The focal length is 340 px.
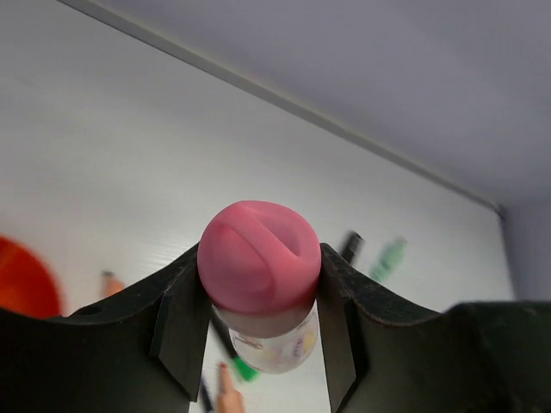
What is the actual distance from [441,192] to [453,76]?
284mm

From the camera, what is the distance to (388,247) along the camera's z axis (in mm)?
605

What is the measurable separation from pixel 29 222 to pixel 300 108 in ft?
1.424

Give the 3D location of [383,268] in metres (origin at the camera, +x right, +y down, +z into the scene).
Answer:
(0.183, 0.098, 0.583)

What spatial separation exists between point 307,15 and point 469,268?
602 millimetres

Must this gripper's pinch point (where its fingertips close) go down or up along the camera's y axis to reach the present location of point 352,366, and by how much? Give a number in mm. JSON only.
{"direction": "down", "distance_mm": 18}

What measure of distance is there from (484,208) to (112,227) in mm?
840

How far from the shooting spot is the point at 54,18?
41.4 cm

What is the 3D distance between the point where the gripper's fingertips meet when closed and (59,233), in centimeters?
29.7

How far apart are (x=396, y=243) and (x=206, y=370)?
40.2 centimetres

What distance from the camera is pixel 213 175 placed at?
462 millimetres

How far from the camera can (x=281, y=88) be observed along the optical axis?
0.603 meters

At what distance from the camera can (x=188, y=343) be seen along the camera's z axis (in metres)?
0.100

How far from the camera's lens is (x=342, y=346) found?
8.4 cm

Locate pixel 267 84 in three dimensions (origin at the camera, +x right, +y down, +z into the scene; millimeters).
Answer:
(-19, -225, 597)

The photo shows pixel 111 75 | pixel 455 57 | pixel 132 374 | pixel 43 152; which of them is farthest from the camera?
pixel 455 57

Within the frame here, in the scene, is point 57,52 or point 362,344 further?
point 57,52

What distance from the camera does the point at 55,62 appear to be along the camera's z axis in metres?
0.398

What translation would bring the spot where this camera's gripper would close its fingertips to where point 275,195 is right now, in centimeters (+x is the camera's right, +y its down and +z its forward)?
(0.3, -4.0, 35.8)

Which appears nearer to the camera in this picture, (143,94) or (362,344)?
(362,344)

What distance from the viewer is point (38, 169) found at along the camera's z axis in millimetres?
354

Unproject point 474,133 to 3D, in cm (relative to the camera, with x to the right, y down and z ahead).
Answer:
(39.8, -15.7, 67.6)

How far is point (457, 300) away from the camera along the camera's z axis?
0.666 m

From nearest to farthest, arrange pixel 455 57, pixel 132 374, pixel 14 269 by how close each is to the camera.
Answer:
1. pixel 132 374
2. pixel 14 269
3. pixel 455 57

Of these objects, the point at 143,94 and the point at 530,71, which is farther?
the point at 530,71

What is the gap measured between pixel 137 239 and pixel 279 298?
32.2 cm

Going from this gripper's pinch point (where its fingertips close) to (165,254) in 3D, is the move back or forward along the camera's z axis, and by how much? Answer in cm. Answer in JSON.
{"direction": "forward", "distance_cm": 24.8}
